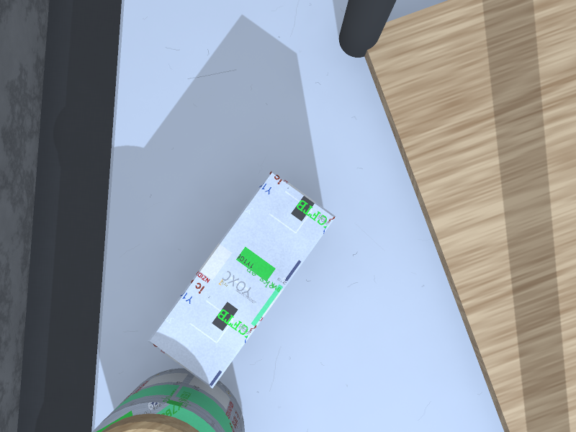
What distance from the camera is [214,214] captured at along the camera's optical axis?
13.03 inches

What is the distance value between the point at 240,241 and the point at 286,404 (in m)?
0.110

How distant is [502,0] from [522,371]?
0.188m

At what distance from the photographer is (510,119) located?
322mm

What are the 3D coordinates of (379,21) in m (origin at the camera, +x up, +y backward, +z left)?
(0.086, -0.282, -0.041)

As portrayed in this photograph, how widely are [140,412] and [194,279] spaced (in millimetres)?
57

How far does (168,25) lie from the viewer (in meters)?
0.335

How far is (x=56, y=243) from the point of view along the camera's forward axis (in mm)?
952

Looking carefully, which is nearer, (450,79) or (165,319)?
(165,319)

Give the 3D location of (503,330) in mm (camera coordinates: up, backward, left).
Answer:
(-58, -318, -108)

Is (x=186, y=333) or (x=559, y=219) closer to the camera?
(x=186, y=333)

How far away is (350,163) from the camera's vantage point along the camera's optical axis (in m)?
0.332

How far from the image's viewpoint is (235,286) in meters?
0.262

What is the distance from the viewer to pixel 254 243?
10.33 inches

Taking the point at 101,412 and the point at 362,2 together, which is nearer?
the point at 362,2

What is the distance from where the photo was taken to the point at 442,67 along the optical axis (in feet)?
1.059

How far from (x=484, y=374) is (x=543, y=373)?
0.028 meters

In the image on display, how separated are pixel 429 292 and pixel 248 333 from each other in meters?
0.114

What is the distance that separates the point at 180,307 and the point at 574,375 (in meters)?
0.200

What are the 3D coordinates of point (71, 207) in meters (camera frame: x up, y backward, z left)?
(0.012, -0.954, 0.325)

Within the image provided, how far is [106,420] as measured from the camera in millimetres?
253
